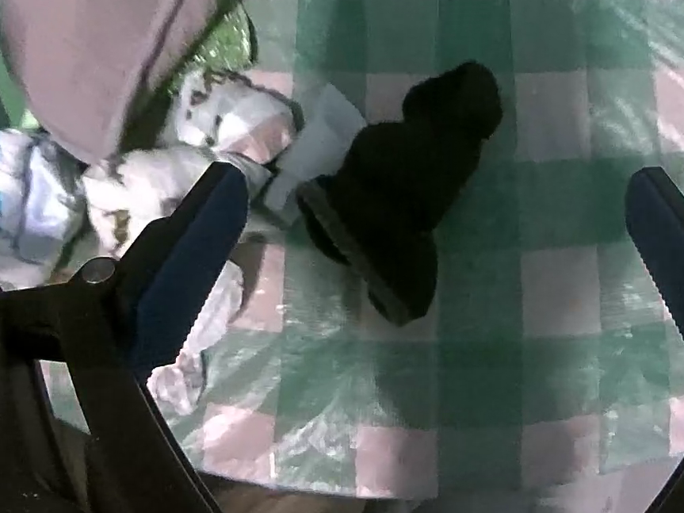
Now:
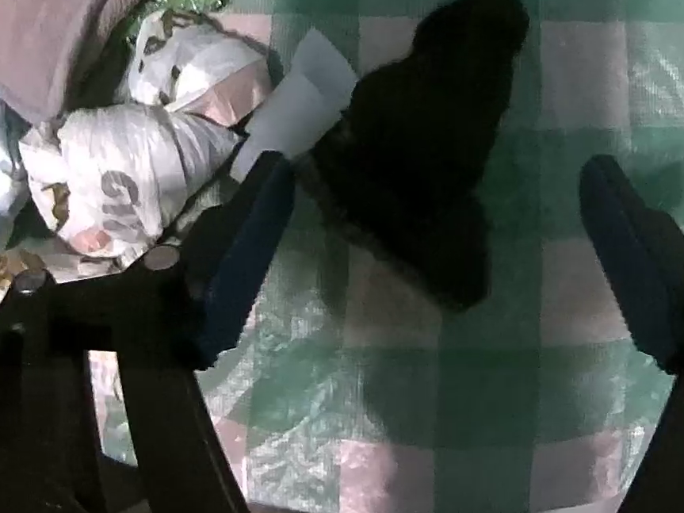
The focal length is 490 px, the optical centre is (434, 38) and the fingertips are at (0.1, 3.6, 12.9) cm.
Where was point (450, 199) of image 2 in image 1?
[443, 219]
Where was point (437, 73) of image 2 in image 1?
[430, 118]
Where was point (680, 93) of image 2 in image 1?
[635, 128]
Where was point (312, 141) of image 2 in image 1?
[325, 174]
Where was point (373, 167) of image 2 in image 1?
[379, 194]
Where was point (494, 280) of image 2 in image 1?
[481, 285]
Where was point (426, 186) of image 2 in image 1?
[422, 208]
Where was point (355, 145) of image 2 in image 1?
[357, 178]
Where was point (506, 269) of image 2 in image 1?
[490, 276]
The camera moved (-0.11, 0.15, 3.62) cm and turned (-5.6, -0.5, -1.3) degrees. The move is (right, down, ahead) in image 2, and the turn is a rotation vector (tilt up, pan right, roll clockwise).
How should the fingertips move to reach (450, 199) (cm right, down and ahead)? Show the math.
Match in image 1: (443, 219)
Lens distortion: too large to triangulate
Depth by eye ≈ 13.9 cm
Right of the camera ≈ 0.5 cm
Down from the camera ≈ 4.8 cm
From the fingertips = (right, down, depth) − fingertips = (0.5, 4.8, 13.9) − (0.1, 3.6, 12.9) = (0.4, 1.2, 1.0) cm
Between the fingers? maybe
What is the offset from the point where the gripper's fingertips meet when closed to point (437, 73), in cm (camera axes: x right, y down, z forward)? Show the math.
Match in image 1: (430, 118)
Lens distortion: small
With the camera's turn undone = (430, 118) rotated by (5.6, 0.5, 1.3) degrees = (433, 69)
Disparity in x = 433 − 437 = -4 px, too small to triangulate
Depth by eye ≈ 13.9 cm
Right of the camera = (x − centre x) × depth / focal length = (437 − 434) × 13.9 / 490 = 0.1 cm
Down from the camera = (y − centre y) × depth / focal length = (73 − 38) × 13.9 / 490 = 1.0 cm
From the fingertips = (right, down, depth) − fingertips = (0.1, 1.0, 13.9) − (0.1, 3.6, 12.9) = (0.0, -2.6, 1.0) cm
Between the fingers? no
